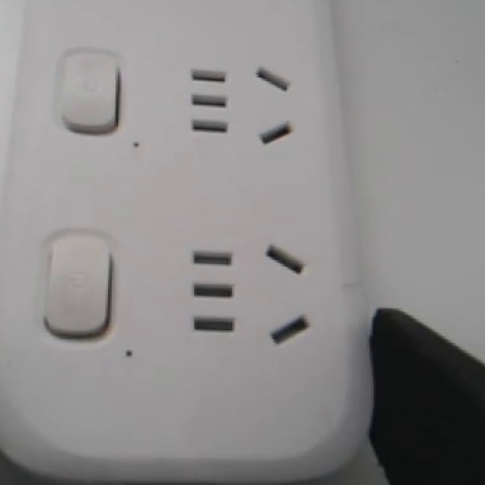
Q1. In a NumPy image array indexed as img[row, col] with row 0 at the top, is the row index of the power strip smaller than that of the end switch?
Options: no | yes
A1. yes

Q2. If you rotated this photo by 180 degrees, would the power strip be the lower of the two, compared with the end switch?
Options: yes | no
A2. yes

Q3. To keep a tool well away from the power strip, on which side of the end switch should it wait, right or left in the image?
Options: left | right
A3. left

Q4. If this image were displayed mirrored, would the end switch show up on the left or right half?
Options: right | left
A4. right

